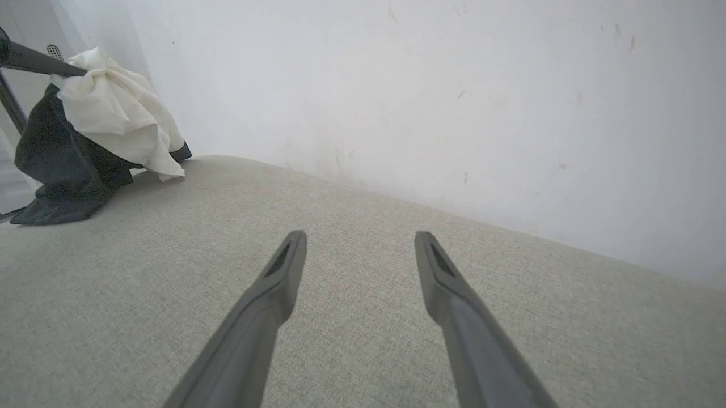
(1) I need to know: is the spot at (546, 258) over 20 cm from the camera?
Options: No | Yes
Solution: Yes
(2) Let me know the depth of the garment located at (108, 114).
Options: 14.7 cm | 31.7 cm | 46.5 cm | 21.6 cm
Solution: 31.7 cm
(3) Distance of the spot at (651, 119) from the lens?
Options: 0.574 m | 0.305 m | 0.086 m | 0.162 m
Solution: 0.305 m
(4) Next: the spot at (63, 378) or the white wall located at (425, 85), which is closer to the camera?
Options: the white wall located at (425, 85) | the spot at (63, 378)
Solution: the spot at (63, 378)
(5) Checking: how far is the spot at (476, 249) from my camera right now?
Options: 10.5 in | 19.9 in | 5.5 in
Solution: 10.5 in
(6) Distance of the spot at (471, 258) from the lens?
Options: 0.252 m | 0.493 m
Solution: 0.252 m
